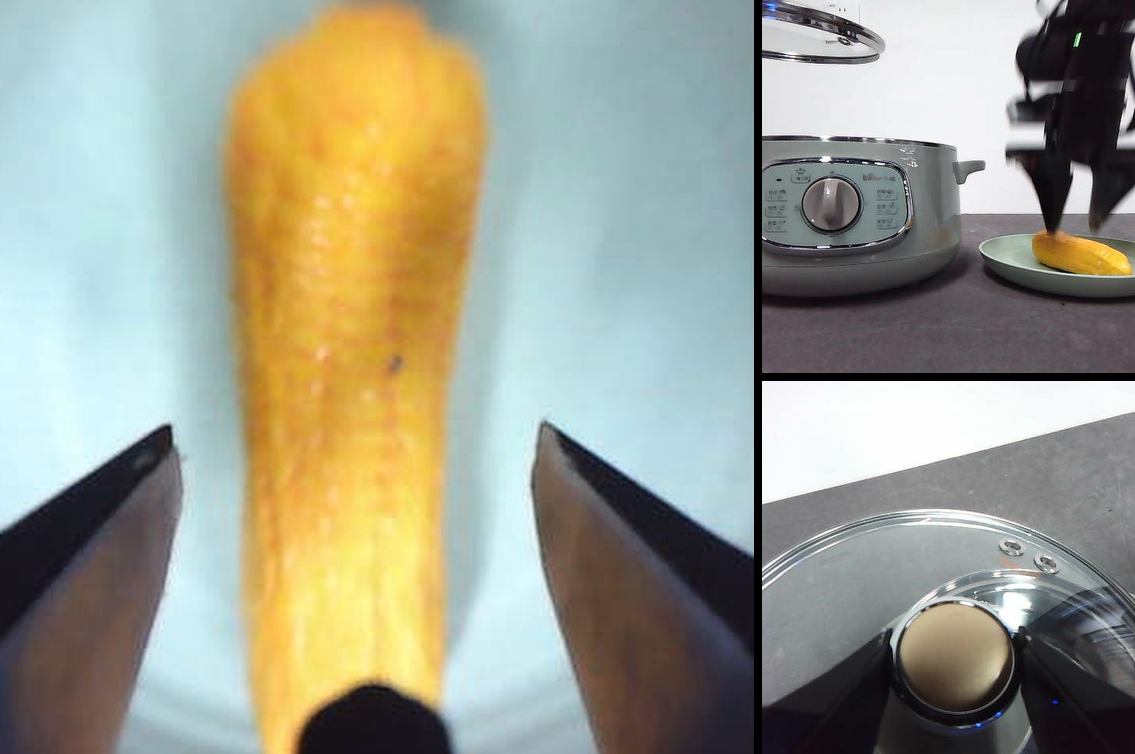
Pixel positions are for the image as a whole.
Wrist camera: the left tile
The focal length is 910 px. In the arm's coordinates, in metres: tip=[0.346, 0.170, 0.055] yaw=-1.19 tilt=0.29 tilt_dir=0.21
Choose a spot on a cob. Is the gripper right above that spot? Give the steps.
Cob: pixel (354, 397)
Where the gripper would land: (356, 438)
Offset right in the image ≈ -0.001 m
Offset up in the image ≈ 0.007 m
Image right, in the arm's axes = (cos(yaw), sin(yaw)) = (cos(-1.19), sin(-1.19)) = (0.372, -0.928)
Image up, in the arm's axes = (-sin(yaw), cos(yaw)) = (0.928, 0.372)
Move = offset right × image right + offset up × image up = -0.001 × (0.372, -0.928) + 0.007 × (0.928, 0.372) = (0.006, 0.004) m
Target = tip + move = (0.346, 0.170) + (0.006, 0.004) = (0.352, 0.174) m
Length of the move = √(0.006² + 0.004²) = 0.007 m
Lined up (within 0.02 m)? 0.007 < 0.02, so yes
